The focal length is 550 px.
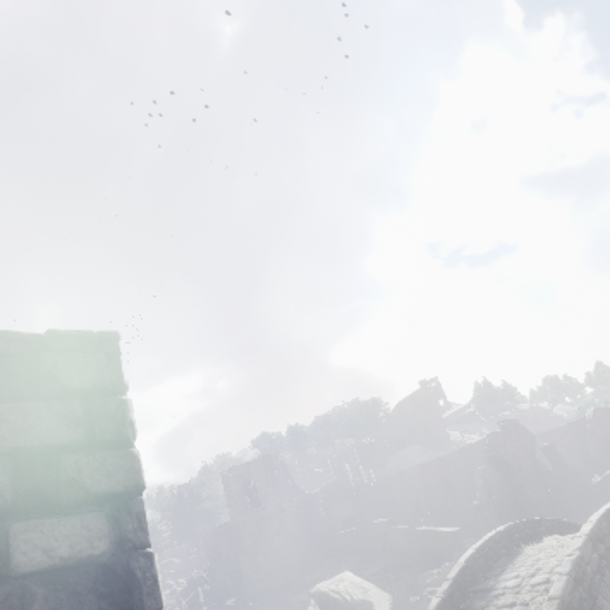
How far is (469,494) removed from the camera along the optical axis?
48889 millimetres

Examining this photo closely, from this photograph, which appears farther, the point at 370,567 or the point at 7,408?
the point at 370,567

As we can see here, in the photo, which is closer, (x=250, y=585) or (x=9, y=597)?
(x=9, y=597)

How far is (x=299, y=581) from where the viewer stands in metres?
46.6

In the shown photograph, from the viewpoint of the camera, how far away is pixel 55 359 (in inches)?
256

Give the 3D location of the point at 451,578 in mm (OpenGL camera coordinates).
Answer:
(4005, -7834, -16011)

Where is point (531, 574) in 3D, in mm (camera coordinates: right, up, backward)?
(5855, -7223, -15208)

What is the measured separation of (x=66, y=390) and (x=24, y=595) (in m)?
2.24

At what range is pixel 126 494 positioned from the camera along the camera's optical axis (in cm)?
629

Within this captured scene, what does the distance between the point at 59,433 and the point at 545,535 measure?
17828mm

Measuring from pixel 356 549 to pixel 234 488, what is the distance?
41.4ft

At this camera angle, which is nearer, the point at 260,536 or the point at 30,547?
the point at 30,547

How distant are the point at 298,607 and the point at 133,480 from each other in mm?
41213

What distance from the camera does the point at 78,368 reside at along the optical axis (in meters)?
6.63

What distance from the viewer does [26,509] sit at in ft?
18.3

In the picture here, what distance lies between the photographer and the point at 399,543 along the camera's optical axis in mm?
42063

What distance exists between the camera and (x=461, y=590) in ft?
52.2

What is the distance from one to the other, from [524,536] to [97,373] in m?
16.5

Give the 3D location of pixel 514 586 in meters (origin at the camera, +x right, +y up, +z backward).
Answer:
(5.41, -7.54, -15.14)

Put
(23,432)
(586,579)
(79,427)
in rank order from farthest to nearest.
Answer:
(586,579)
(79,427)
(23,432)

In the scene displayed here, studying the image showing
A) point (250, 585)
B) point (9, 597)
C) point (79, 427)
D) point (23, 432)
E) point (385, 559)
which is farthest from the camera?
point (250, 585)

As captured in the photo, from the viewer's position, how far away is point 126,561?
19.5ft

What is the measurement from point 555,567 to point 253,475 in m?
39.4
